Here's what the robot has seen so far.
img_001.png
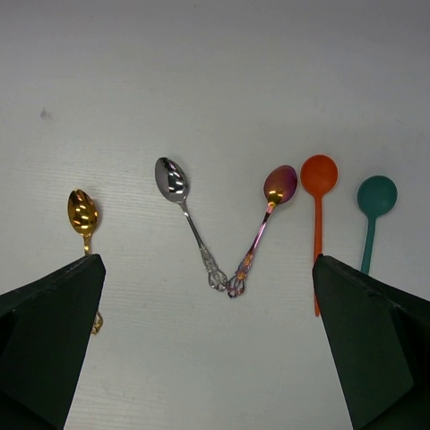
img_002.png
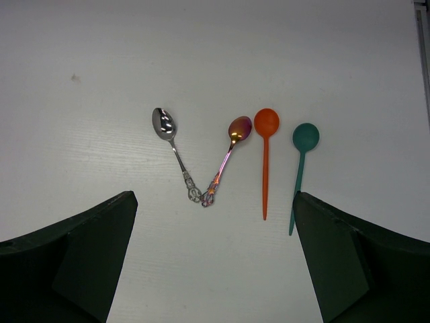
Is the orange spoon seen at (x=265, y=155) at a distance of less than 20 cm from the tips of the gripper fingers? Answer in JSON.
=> {"value": false}
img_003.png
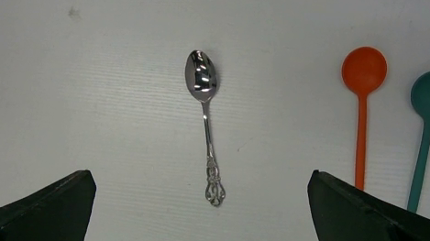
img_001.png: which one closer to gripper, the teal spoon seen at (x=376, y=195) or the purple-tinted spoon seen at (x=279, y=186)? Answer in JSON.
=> {"value": "purple-tinted spoon"}
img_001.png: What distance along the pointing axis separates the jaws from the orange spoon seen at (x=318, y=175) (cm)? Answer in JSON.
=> {"value_cm": 20.6}
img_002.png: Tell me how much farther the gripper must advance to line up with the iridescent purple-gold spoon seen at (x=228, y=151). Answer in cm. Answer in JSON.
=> {"value_cm": 20.3}
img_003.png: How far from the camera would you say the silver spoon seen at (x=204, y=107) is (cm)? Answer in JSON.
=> {"value_cm": 38.9}
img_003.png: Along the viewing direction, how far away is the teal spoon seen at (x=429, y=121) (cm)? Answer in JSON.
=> {"value_cm": 33.2}
